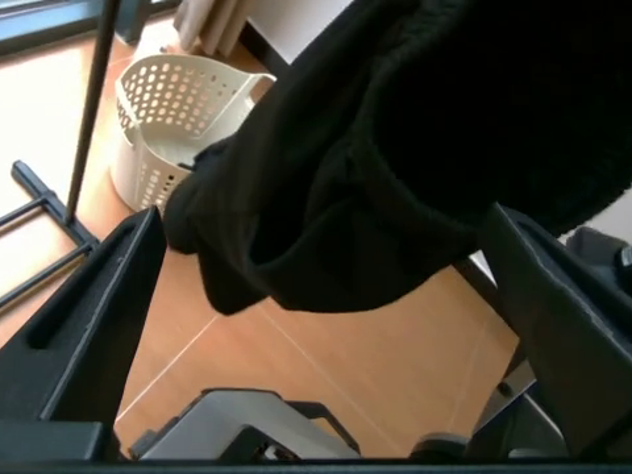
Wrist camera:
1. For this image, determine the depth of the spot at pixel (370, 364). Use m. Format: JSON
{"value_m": 1.40}
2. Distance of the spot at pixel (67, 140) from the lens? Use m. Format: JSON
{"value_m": 1.16}
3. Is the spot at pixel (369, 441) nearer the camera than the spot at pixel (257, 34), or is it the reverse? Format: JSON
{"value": "spot at pixel (369, 441)"}
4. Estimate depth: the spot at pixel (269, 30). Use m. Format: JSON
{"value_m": 1.73}
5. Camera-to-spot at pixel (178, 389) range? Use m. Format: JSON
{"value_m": 1.04}
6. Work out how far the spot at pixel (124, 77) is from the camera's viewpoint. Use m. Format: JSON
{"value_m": 0.96}
